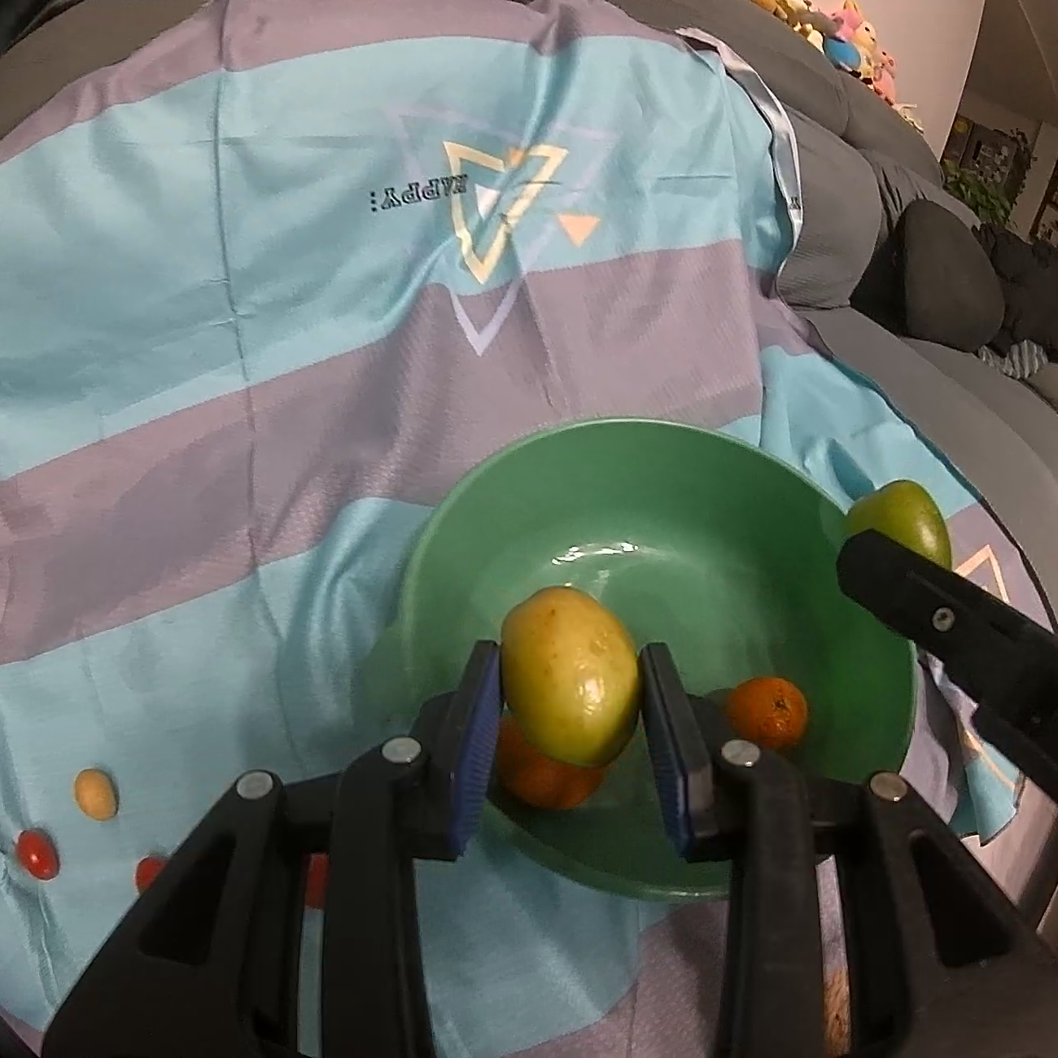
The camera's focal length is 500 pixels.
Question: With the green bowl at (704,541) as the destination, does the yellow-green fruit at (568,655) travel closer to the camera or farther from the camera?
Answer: Farther.

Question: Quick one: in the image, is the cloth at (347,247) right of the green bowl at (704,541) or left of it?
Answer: Left.

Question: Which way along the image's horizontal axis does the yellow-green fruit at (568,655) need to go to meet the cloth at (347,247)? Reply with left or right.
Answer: Left.

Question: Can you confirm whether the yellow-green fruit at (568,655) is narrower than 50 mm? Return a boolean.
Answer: True

